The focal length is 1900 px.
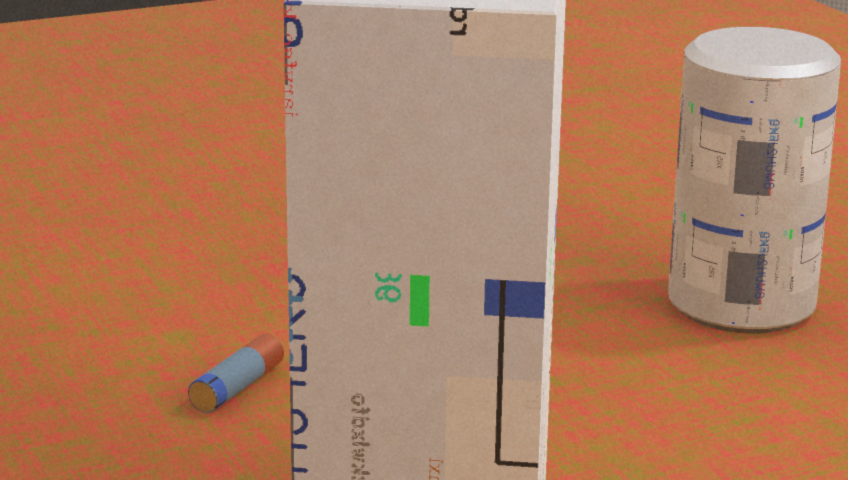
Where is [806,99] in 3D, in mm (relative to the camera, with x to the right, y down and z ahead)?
(159, -58, 787)

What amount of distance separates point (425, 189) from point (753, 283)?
0.288 meters

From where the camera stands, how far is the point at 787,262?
2.671ft

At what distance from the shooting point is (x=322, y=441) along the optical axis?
603 mm

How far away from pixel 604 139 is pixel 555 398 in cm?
32.0

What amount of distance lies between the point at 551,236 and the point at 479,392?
55 millimetres

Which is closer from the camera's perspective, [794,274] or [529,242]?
[529,242]

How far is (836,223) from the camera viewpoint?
3.115 feet

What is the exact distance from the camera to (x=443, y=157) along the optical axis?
56.2cm

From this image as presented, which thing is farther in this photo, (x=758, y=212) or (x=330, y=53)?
(x=758, y=212)

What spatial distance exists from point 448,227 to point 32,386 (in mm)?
271

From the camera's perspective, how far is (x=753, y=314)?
821 millimetres

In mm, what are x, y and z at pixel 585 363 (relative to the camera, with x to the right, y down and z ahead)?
(68, 52, 800)

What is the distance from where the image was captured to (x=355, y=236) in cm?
57.5

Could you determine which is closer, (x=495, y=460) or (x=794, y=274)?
(x=495, y=460)

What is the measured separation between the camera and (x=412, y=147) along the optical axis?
56.2 centimetres

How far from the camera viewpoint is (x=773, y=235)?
2.648 ft

